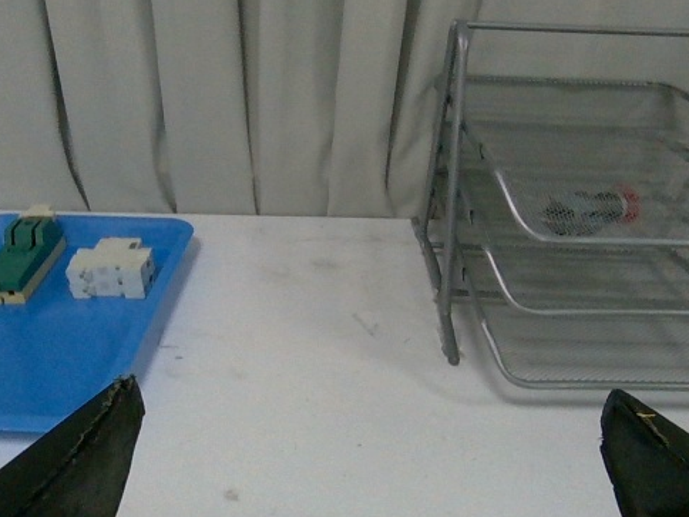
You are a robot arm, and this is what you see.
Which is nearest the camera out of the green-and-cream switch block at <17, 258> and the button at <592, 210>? the button
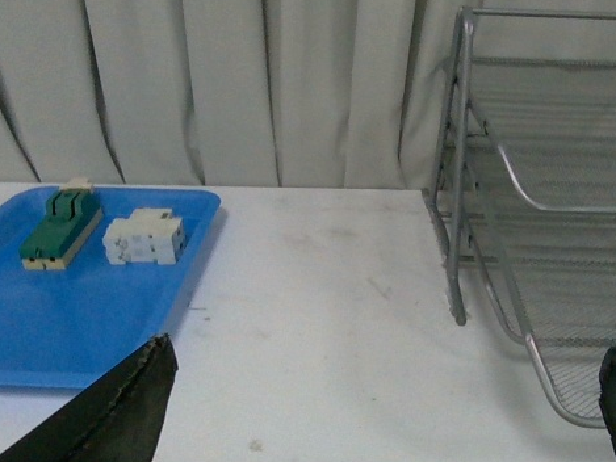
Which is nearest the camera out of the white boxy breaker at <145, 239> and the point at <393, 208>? the white boxy breaker at <145, 239>
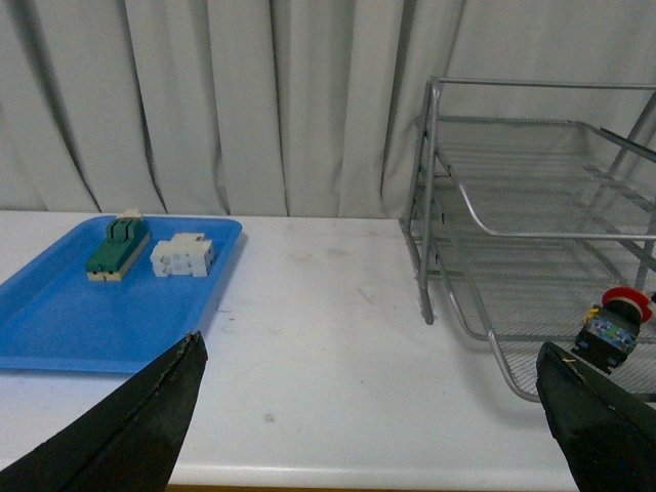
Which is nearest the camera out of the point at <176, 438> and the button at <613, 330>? the point at <176, 438>
